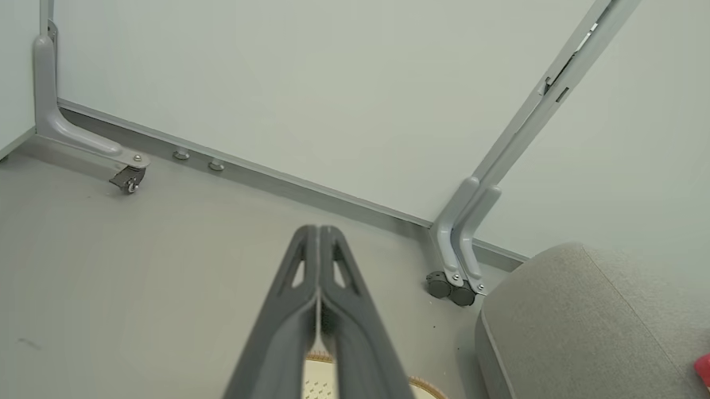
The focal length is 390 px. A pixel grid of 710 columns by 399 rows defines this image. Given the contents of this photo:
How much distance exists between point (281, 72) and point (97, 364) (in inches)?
23.93

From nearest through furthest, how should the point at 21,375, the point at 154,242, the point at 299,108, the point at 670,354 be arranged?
the point at 21,375
the point at 670,354
the point at 154,242
the point at 299,108

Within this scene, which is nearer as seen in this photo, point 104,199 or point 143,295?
point 143,295

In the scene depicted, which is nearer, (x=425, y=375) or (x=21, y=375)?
(x=21, y=375)

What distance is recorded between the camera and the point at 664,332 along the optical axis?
51.8 cm

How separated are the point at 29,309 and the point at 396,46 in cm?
76.9

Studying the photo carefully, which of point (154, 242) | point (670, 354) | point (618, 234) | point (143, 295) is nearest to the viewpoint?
point (670, 354)

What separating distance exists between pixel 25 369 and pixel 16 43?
18.87 inches

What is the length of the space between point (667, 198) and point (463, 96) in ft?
2.079

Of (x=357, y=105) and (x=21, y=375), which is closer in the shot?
(x=21, y=375)

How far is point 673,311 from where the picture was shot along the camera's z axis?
55.4 centimetres

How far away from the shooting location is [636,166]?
1.000 metres

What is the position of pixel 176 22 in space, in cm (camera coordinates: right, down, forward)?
(-33.6, -33.5, 70.7)

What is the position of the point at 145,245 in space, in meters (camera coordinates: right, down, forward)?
(-0.380, 0.085, 0.664)

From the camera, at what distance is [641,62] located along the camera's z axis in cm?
85.9

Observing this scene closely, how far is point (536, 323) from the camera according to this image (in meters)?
0.637

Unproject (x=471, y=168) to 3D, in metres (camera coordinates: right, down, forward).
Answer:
(0.273, -0.071, 0.964)

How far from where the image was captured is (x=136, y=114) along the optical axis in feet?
2.596

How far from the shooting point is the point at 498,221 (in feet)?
3.472

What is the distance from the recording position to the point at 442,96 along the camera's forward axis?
2.805 ft

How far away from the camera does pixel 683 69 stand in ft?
2.869

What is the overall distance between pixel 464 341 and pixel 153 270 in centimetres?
64.7

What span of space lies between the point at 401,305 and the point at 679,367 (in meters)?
0.466
